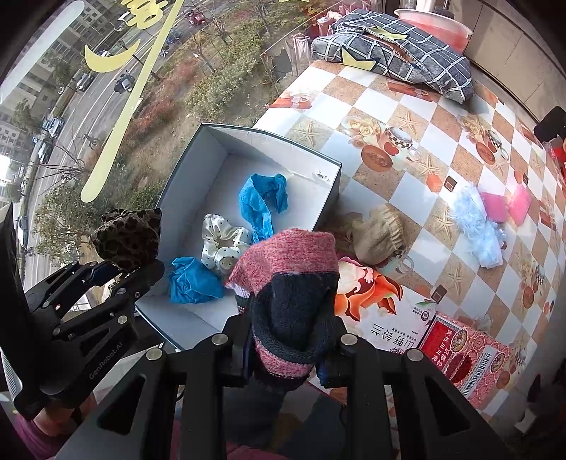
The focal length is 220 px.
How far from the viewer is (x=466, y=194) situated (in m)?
0.228

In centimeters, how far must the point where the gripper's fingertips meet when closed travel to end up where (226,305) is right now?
22.5

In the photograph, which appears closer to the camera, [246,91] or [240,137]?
[240,137]

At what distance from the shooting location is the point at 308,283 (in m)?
0.083

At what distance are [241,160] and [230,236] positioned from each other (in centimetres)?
13.1

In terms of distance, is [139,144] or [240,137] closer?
[240,137]

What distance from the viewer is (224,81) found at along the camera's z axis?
51.01 inches

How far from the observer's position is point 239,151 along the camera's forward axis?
1.072 feet

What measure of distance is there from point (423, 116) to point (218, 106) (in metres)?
1.425

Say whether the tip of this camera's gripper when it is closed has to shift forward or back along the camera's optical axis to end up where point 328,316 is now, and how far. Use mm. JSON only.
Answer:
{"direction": "back", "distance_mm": 47}

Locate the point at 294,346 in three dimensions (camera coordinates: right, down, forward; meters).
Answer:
(0.004, 0.040, 0.077)

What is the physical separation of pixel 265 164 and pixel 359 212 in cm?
16.3

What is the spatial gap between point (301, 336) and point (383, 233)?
0.211 m

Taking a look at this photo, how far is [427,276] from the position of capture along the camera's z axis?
269 millimetres

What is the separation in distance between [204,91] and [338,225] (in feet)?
5.539

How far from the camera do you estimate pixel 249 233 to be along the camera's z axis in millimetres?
314

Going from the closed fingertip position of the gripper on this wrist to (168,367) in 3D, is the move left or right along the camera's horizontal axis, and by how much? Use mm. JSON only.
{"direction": "left", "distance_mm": 44}

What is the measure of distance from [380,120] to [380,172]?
0.335ft

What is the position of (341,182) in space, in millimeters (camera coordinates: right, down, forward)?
(83, -89, 310)

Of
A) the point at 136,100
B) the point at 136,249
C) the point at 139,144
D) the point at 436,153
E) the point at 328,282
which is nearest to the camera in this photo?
the point at 328,282

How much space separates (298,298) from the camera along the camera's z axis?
0.266 ft

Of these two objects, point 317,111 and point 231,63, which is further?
point 231,63

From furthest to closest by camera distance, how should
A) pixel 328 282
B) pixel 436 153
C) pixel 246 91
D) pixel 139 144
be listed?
pixel 139 144 → pixel 246 91 → pixel 436 153 → pixel 328 282

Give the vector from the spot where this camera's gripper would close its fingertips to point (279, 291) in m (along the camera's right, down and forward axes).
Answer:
(-0.003, -0.017, -0.046)

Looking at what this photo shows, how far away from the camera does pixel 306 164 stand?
10.54 inches

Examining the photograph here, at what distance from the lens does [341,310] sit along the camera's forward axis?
230 mm

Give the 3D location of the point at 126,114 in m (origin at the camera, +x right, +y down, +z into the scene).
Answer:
(-0.236, -0.188, 0.217)
